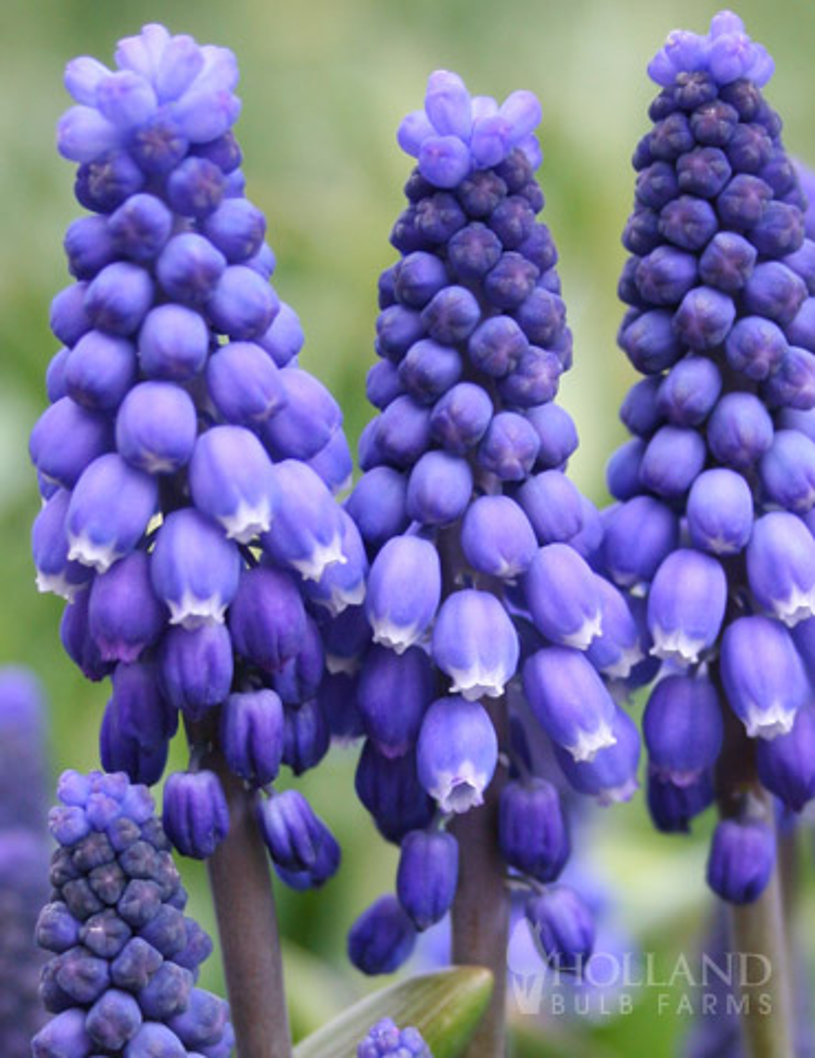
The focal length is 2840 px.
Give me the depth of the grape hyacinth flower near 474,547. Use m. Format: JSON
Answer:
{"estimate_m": 0.143}
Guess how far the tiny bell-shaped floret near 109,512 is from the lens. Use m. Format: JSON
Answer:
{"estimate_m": 0.135}
